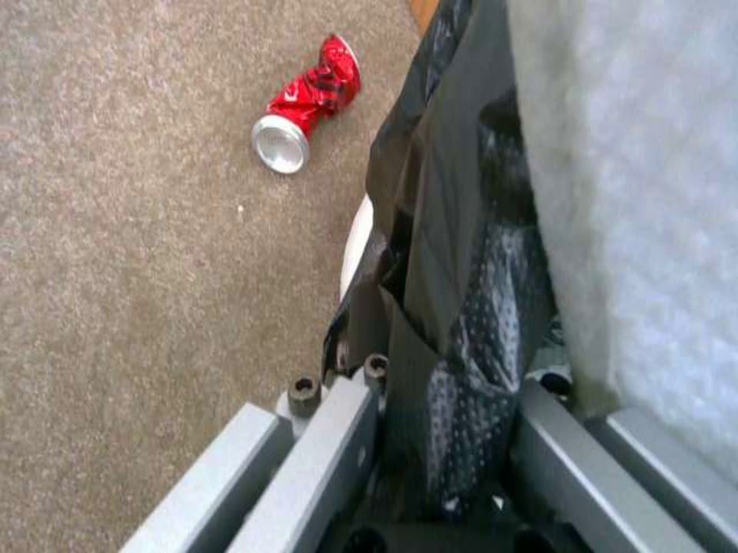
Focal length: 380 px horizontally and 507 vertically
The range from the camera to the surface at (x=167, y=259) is 32.9 centimeters.
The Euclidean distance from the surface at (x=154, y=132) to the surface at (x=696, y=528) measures 40.9 centimeters.
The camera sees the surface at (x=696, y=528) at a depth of 6.5 centimeters.
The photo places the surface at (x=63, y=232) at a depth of 31.1 centimeters.
